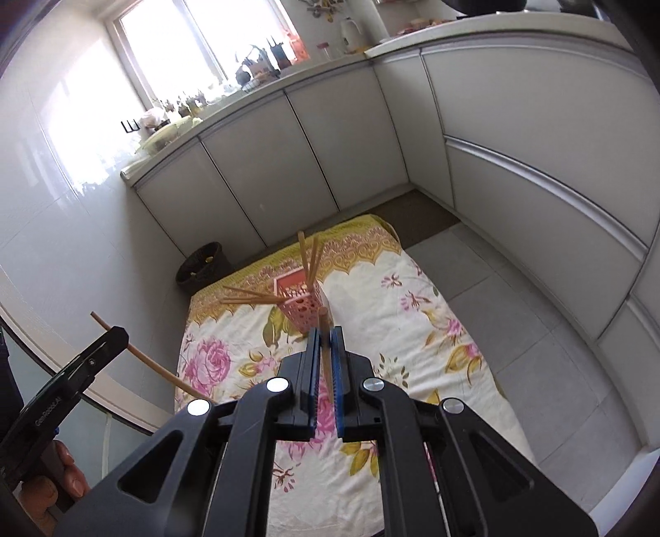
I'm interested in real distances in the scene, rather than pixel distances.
**Quick check: how far is pixel (157, 149) from pixel (338, 445)?**
143.5 cm

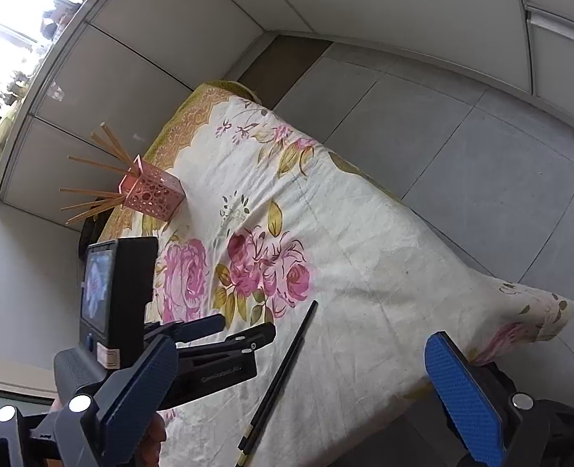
**Quick check: how far is pixel (338, 208) from pixel (47, 167)?**
126.3 cm

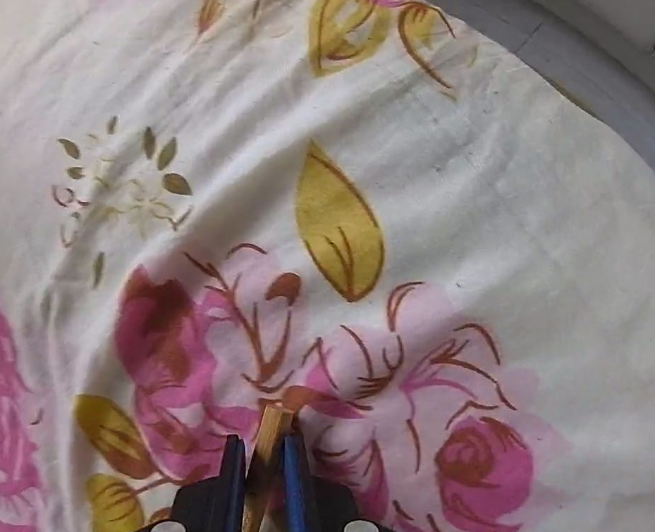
**Quick check: how far is pixel (460, 173) from pixel (369, 417)?**
8.1 cm

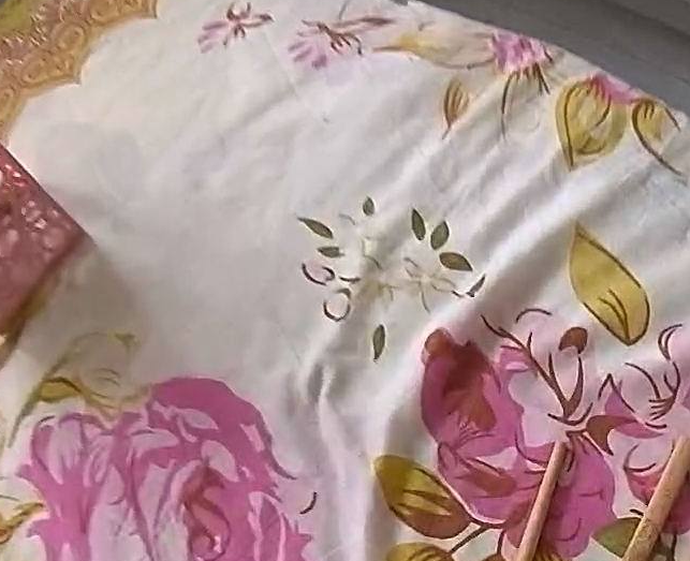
**Quick check: how far is pixel (191, 495) from pixel (490, 363)?**
12.5 cm

